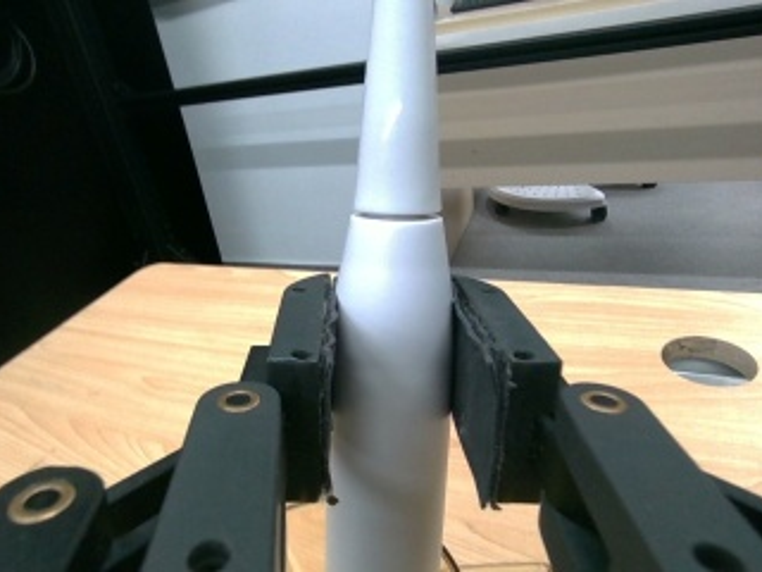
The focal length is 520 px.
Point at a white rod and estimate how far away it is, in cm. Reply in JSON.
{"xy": [391, 394], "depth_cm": 9.4}
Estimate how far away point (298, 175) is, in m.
1.495
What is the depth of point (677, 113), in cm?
109.5
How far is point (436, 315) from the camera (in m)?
0.095
